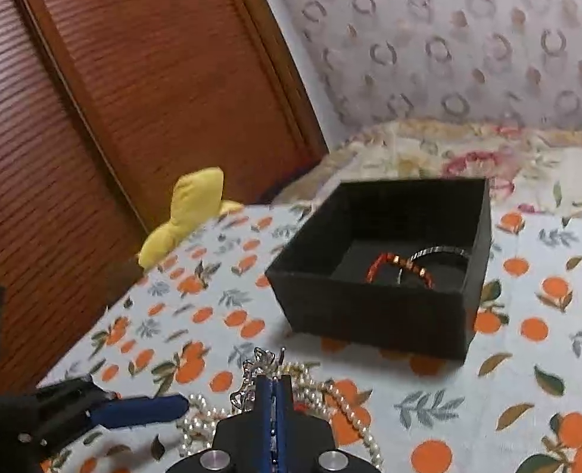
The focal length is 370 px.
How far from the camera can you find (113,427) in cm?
17.6

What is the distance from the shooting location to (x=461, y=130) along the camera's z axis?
1.249 meters

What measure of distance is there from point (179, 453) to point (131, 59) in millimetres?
975

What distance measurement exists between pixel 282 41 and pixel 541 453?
232.0 cm

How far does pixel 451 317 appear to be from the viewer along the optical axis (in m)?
0.175

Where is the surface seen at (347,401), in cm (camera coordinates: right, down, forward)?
(3.4, 9.6, 19.8)

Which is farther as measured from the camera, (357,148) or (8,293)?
(357,148)

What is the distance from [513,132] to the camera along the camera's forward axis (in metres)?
1.107

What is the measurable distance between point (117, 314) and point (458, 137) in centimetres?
124.4

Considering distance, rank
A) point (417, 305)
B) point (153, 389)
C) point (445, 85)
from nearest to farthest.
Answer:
1. point (417, 305)
2. point (153, 389)
3. point (445, 85)

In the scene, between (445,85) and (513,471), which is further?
(445,85)

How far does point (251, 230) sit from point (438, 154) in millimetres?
945

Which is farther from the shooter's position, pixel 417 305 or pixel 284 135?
pixel 284 135

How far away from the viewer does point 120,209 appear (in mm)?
890

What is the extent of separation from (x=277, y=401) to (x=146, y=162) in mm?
920

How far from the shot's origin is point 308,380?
0.718 ft

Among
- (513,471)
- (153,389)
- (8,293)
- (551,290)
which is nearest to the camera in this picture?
(513,471)

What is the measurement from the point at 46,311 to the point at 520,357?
2.976ft

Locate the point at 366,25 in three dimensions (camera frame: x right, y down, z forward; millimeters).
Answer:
(438, -1228, 1837)

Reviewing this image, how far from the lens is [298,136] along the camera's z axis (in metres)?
1.398

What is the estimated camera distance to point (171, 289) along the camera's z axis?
15.54 inches

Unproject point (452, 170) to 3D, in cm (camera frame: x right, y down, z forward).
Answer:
(49.1, -21.7, 104.1)

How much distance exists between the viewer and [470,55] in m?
1.619
